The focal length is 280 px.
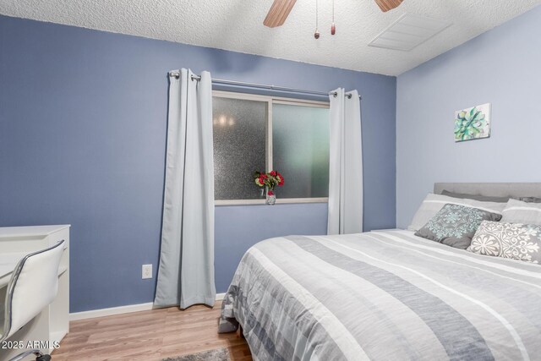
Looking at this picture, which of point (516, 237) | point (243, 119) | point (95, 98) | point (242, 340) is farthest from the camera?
point (243, 119)

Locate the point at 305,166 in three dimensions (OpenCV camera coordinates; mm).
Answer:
(429, -165, 3475)

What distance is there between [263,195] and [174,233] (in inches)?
40.3

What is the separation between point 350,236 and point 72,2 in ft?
8.98

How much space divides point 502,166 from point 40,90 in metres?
3.90

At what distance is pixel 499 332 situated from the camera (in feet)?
3.02

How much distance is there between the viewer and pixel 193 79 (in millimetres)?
2736

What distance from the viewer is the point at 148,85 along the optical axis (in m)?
2.64

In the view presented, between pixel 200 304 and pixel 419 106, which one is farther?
pixel 419 106

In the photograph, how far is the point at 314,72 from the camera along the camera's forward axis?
10.5 ft

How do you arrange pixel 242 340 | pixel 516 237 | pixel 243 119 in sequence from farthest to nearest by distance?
pixel 243 119, pixel 242 340, pixel 516 237

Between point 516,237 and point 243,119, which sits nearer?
point 516,237

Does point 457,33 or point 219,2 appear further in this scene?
point 457,33

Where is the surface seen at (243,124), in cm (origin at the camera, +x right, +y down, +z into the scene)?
(-31, -62, 318)

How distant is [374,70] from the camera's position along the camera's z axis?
337cm

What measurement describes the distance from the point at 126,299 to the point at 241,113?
2.16 metres

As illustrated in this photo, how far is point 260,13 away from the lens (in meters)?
2.26

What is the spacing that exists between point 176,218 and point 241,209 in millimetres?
654

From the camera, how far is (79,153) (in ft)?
8.04

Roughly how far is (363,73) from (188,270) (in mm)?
2917

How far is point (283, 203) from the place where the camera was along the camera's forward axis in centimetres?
312

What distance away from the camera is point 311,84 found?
320 centimetres

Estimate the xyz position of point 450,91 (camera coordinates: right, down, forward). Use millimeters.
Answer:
(1791, -881, 2822)
